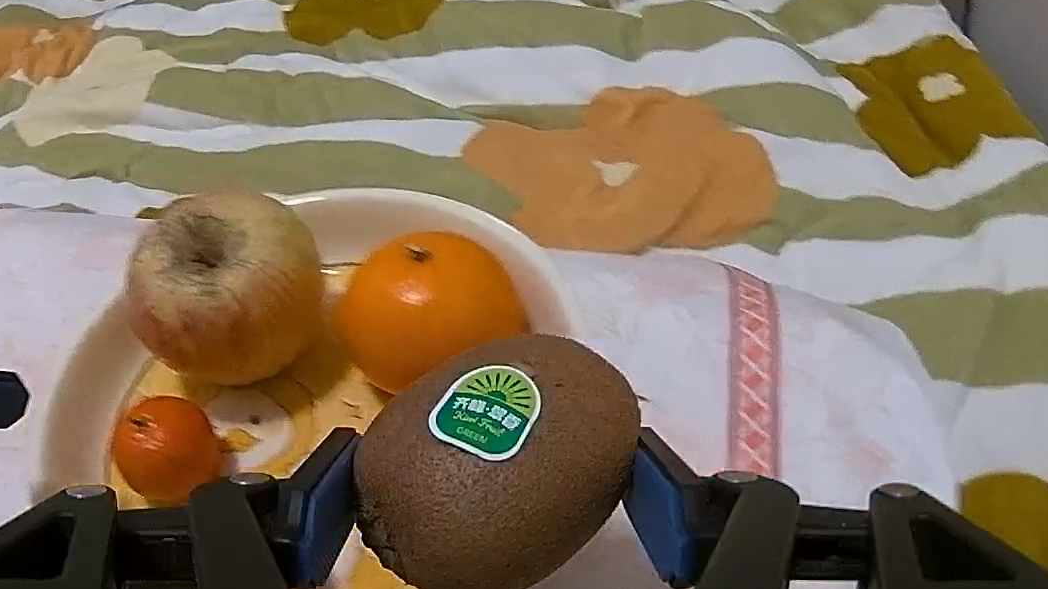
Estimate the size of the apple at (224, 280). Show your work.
Physical size ≈ 7.0 cm
Opposite edges: (224, 189), (224, 385)
Size in pixels = 385 − 189 = 196 px
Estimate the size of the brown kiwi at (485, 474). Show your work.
Physical size ≈ 5.4 cm
Opposite edges: (384, 564), (610, 364)
Size in pixels = √((610 − 384)² + (564 − 364)²) = 302 px
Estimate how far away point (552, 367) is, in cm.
13.1
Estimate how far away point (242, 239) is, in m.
0.245
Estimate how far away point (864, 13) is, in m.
0.788
